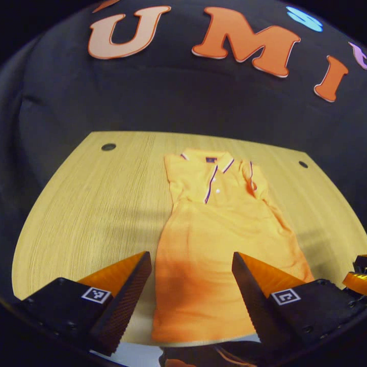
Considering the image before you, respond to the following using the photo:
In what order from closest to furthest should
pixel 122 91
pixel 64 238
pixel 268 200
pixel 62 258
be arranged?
1. pixel 62 258
2. pixel 64 238
3. pixel 268 200
4. pixel 122 91

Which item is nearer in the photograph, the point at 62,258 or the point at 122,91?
the point at 62,258

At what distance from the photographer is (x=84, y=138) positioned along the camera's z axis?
26.64 inches

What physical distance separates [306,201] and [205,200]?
367mm

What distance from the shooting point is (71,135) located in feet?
1.991

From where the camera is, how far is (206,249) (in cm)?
30.6

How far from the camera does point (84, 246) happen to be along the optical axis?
280 mm

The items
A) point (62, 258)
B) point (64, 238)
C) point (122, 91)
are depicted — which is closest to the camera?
point (62, 258)

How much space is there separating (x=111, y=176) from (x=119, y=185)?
0.052 meters

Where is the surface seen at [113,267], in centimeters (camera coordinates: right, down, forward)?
(-5.6, 7.4, 10.4)

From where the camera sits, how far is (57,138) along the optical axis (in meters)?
0.563

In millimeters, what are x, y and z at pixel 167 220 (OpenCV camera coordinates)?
(-37, 94, 360)

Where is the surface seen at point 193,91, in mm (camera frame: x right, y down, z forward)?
(33, -401, 532)

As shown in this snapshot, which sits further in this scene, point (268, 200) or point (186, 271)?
point (268, 200)

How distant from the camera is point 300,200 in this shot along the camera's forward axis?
44.6cm

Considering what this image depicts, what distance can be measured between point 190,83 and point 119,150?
0.393 m

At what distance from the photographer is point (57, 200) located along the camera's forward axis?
362mm

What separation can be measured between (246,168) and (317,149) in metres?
0.603

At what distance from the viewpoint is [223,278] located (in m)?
0.256

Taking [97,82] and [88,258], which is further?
[97,82]

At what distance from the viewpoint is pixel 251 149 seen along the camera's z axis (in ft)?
2.214

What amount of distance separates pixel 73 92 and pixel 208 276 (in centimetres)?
85.5

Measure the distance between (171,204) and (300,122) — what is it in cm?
72.9
